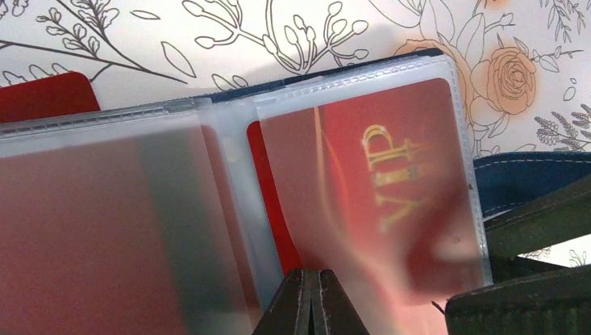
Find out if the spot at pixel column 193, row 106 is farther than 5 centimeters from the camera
Yes.
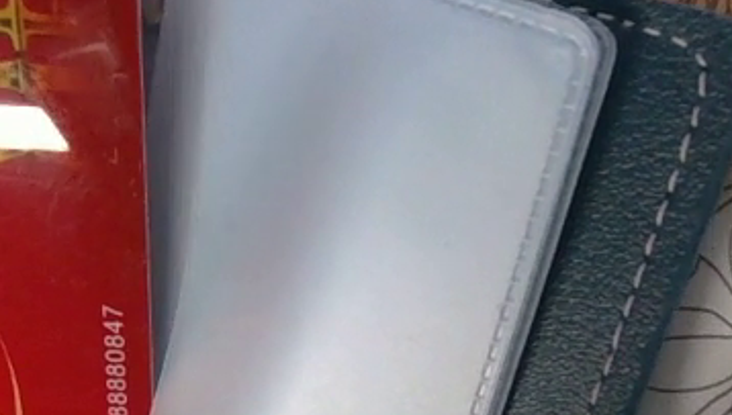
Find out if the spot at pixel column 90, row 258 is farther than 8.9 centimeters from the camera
Yes.
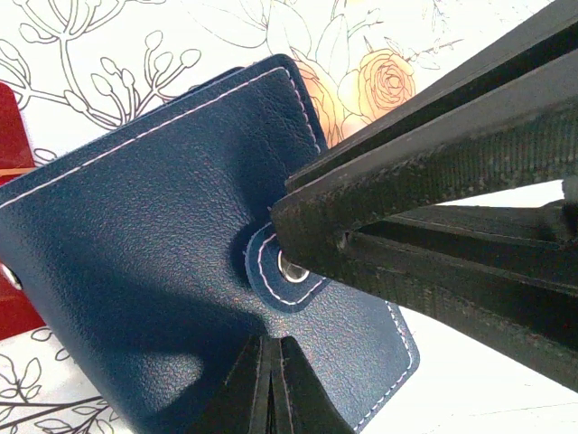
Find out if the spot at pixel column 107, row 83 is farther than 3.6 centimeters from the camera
Yes.
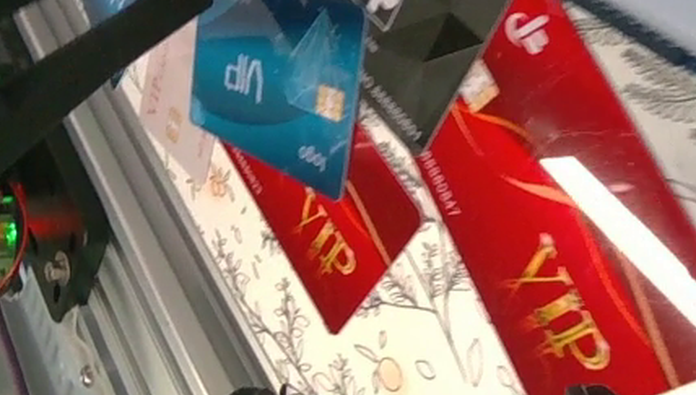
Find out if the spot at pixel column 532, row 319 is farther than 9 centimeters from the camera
Yes.
